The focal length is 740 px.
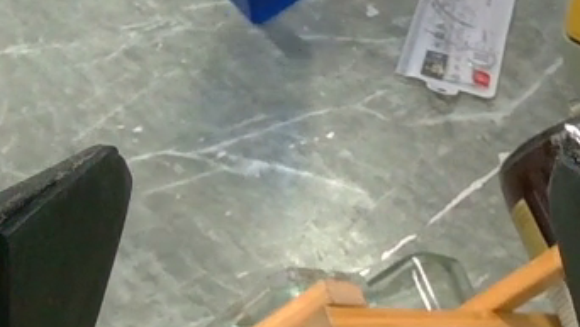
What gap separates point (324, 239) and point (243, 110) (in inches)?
4.92

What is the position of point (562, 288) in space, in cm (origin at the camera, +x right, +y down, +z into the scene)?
(12.2, 5.6, 32.7)

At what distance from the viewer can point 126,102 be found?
0.58 metres

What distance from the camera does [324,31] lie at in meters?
0.62

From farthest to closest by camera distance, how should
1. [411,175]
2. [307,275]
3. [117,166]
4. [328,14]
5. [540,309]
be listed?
[328,14] → [411,175] → [307,275] → [540,309] → [117,166]

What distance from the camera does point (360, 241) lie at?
1.691ft

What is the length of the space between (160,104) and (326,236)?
169mm

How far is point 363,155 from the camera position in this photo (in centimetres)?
55.2

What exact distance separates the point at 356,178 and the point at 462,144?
3.43 inches

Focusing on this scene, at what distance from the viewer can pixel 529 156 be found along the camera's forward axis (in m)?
0.34

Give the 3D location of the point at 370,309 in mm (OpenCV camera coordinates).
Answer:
(28, 48, 253)

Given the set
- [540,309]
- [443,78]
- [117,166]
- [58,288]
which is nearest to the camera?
[58,288]

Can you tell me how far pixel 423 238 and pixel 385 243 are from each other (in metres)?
0.03

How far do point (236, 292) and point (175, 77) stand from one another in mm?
188

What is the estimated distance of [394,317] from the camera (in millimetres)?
261

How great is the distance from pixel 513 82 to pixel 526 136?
0.177 ft

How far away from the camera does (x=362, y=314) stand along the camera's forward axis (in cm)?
24.9

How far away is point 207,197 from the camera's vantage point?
53.6 cm

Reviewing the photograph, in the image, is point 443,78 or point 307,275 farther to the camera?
point 443,78

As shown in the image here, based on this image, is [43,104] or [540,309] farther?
[43,104]

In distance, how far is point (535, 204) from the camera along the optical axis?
0.34m

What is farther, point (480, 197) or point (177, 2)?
point (177, 2)

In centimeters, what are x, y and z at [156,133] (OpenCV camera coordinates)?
(-9.8, -2.4, 56.5)
